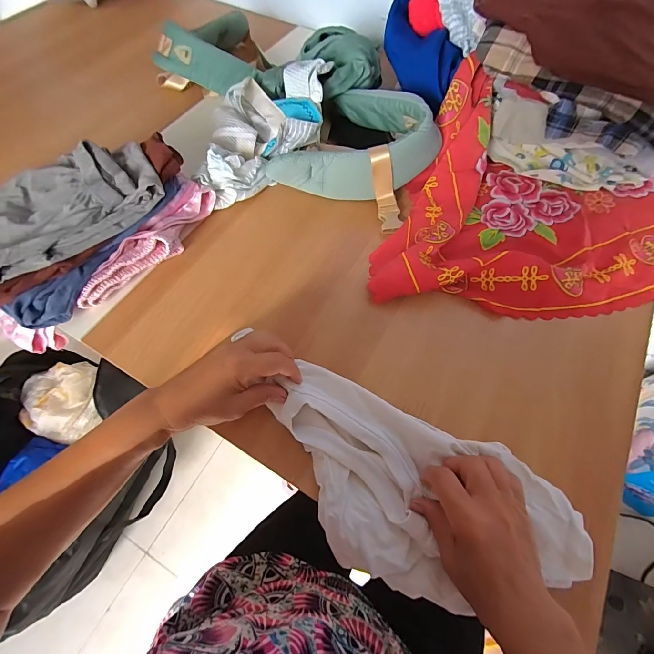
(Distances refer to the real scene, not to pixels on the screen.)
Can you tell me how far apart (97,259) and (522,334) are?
0.54m

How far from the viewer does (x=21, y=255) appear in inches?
15.76

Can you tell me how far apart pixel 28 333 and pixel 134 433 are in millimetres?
252

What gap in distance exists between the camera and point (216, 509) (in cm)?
101.2

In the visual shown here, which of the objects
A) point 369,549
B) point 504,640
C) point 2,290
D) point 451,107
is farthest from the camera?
point 451,107

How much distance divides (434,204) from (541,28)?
0.26 metres

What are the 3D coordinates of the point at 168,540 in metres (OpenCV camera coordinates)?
(-0.448, 0.606, 0.961)

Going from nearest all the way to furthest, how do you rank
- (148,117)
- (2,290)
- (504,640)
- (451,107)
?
(504,640) < (2,290) < (451,107) < (148,117)

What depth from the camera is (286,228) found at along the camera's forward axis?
19.89 inches

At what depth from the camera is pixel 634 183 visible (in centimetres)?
53.9

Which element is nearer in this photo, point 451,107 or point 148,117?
point 451,107

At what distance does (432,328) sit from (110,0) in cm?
112.6

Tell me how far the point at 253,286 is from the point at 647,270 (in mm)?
539

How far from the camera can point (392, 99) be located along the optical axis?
1.638ft

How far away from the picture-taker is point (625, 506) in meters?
1.03

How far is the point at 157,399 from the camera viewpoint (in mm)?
312

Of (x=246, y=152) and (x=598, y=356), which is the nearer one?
(x=598, y=356)

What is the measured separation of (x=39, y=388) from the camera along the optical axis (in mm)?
827

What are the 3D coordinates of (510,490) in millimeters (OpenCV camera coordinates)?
(158, 141, 292)

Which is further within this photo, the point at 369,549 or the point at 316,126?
the point at 316,126

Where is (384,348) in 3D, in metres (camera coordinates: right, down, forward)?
(0.069, 0.026, 0.409)

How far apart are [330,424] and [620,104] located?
0.55 metres

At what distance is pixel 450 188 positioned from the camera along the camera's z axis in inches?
19.73
